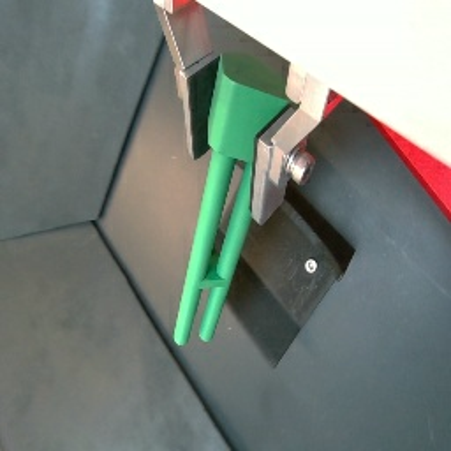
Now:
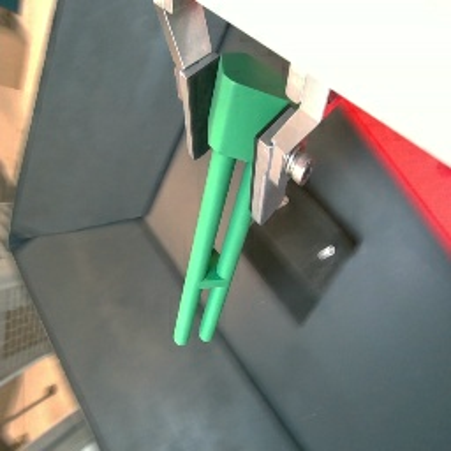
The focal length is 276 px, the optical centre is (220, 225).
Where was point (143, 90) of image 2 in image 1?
[84, 64]
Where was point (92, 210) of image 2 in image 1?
[34, 213]
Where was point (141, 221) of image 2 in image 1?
[94, 225]
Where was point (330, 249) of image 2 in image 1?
[315, 265]
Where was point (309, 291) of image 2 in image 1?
[286, 320]
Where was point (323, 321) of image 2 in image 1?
[305, 359]
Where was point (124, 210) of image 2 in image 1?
[72, 213]
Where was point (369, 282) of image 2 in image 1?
[365, 311]
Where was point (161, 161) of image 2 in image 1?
[112, 153]
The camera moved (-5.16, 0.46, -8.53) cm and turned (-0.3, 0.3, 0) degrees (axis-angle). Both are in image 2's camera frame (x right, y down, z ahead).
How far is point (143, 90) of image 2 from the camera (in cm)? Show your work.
Match in image 1: (84, 64)
Lens distortion: small, but non-square pixels can throw off triangulation
Depth: about 41.9 cm
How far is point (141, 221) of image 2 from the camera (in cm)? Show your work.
Match in image 1: (94, 225)
Lens distortion: small
Without the rotation = (94, 225) rotated by (0.3, -0.3, 0) degrees = (92, 224)
Shift in x = 92 - 141 = -49 px
Pixels from centre = 92 - 220 = -128 px
Depth = (focal length * move right - pixels from centre * move ahead) / shift = (276 * (-5.16) - (-128) * (-8.53)) / (-49) = (-1424.16 - 1091.84) / (-49) = -2516 / (-49) = 51.3 cm
